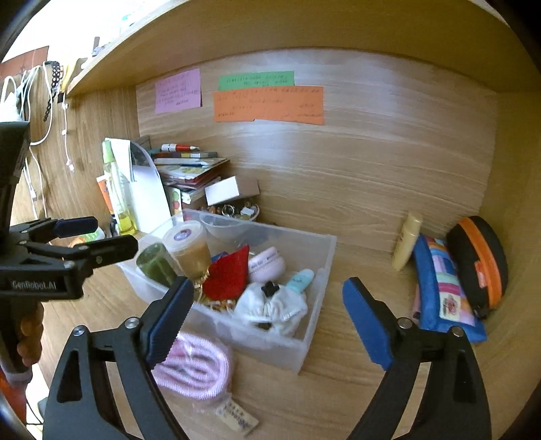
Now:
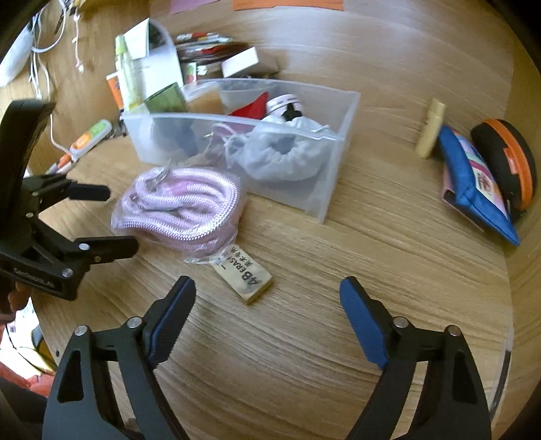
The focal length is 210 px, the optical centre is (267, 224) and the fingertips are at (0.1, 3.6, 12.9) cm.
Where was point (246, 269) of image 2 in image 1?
[240, 418]
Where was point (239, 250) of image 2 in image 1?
[234, 404]
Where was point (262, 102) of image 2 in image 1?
[244, 259]
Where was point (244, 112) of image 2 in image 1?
[229, 264]
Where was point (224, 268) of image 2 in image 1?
[225, 417]
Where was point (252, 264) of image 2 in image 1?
[244, 414]
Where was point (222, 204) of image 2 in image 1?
[218, 373]
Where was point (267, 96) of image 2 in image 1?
[248, 251]
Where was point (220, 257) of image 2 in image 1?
[221, 409]
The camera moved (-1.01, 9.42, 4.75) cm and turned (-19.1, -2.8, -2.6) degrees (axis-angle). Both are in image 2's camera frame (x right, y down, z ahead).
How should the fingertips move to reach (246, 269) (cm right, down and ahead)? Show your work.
Match in image 1: (240, 418)
Lens distortion: too large to triangulate
Depth by eye ≈ 13.1 cm
Right of the camera = (x - centre x) × depth / focal length = (246 - 267) × 13.1 / 210 = -1.3 cm
Down from the camera = (y - centre y) × depth / focal length = (269 - 224) × 13.1 / 210 = 2.8 cm
From the fingertips = (right, down, depth) - fingertips = (-1.3, 2.8, 13.1) - (0.1, 3.6, 12.9) = (-1.4, -0.8, 0.2) cm
Between the fingers? yes
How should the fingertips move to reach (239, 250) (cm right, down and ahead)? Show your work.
Match in image 1: (234, 404)
Lens distortion: too large to triangulate
Depth by eye ≈ 14.0 cm
Right of the camera = (x - centre x) × depth / focal length = (239 - 267) × 14.0 / 210 = -1.9 cm
Down from the camera = (y - centre y) × depth / focal length = (250 - 224) × 14.0 / 210 = 1.7 cm
From the fingertips = (right, down, depth) - fingertips = (-1.9, 1.7, 14.0) - (0.1, 3.6, 12.9) = (-2.0, -1.9, 1.1) cm
Between the fingers? no
